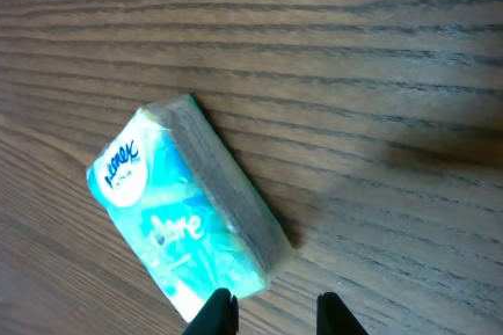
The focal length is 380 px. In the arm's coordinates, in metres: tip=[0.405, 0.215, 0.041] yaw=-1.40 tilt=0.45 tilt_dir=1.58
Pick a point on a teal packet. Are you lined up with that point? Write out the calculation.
Teal packet: at (195, 221)
Going straight down, the gripper lands at: (342, 229)
Offset right in the picture ≈ -0.041 m
Offset up in the picture ≈ 0.007 m
Picture right, in the arm's axes = (cos(yaw), sin(yaw)) = (cos(-1.40), sin(-1.40)) = (0.170, -0.985)
Picture up, in the arm's axes = (-sin(yaw), cos(yaw)) = (0.985, 0.170)
Move = offset right · picture right + offset up · picture up = -0.041 · (0.170, -0.985) + 0.007 · (0.985, 0.170) = (0.000, 0.042) m
Goal = tip + move = (0.405, 0.215) + (0.000, 0.042) = (0.405, 0.257) m
Length of the move = √(0.000² + 0.042²) = 0.042 m
Lined up (within 0.02 m)? 0.042 ≥ 0.02, so no
